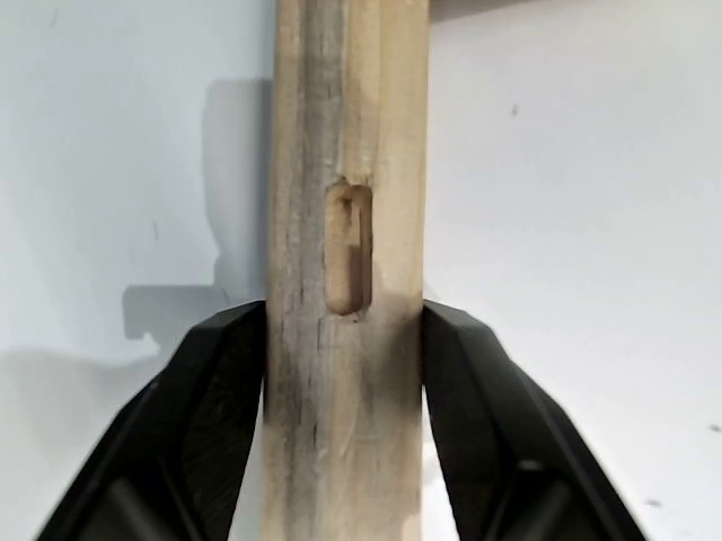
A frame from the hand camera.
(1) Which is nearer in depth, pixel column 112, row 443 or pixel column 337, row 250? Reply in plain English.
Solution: Of pixel column 112, row 443 and pixel column 337, row 250, nearest the camera position is pixel column 112, row 443.
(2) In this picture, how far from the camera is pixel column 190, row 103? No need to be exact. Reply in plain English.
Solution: Pixel column 190, row 103 sits 10 centimetres from the camera.
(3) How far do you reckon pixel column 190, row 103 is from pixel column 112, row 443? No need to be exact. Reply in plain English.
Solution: The distance from pixel column 190, row 103 to pixel column 112, row 443 is 9 centimetres.
